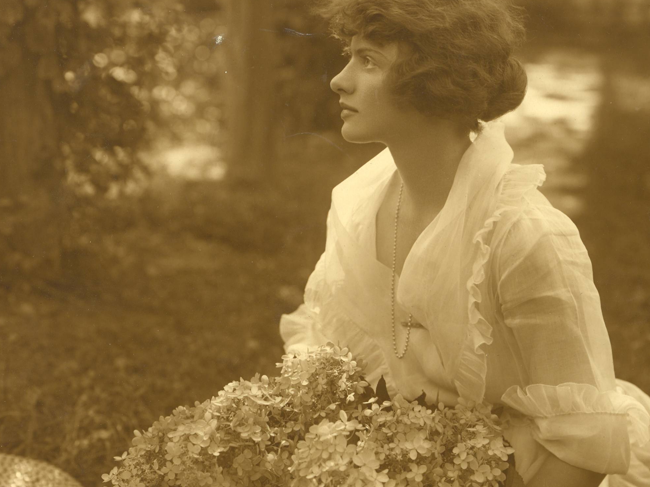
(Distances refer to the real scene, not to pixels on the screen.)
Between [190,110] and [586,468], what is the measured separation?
3.33m

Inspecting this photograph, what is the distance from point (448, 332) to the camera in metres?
1.95

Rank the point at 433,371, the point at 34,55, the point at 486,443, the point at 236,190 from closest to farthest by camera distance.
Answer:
the point at 486,443, the point at 433,371, the point at 34,55, the point at 236,190

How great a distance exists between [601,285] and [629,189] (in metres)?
0.92

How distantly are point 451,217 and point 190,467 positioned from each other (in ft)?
2.59

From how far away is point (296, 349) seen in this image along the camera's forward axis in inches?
90.3

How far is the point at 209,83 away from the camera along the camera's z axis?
4.69m

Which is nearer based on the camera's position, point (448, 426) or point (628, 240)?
point (448, 426)

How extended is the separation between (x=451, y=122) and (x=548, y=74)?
11.0 feet

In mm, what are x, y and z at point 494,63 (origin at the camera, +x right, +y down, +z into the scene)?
(392, -417, 1917)

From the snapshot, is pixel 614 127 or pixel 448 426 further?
pixel 614 127

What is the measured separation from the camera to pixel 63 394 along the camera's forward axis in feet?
11.7

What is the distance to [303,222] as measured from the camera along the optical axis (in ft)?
16.2

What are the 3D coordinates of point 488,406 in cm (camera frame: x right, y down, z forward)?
(36, 36, 183)

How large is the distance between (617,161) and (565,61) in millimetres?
840

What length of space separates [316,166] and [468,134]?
319cm

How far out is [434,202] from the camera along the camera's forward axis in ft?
6.67

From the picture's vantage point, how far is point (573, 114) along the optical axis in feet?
17.2

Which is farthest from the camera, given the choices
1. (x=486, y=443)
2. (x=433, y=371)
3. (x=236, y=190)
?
(x=236, y=190)

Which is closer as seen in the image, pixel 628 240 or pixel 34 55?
pixel 34 55

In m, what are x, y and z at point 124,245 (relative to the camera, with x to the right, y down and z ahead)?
(-1.05, 0.01, 4.43)

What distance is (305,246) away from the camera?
16.1ft

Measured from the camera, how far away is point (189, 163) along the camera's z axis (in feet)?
15.7
